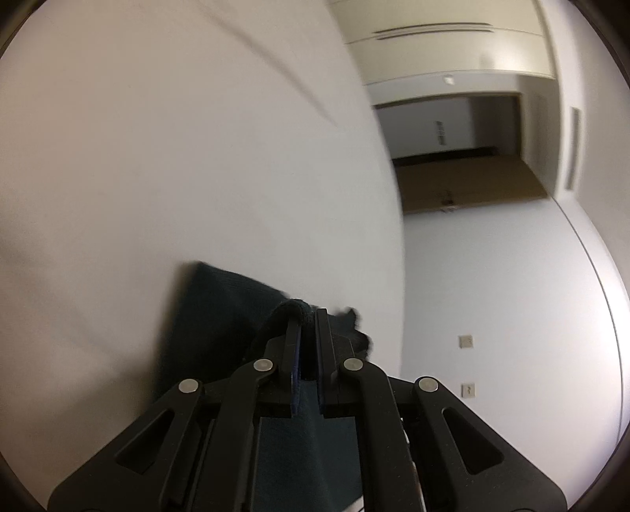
In this photo, does the dark teal garment near (219, 315) lie less than 0.2m from the point the shot was taken from?
=> Yes.
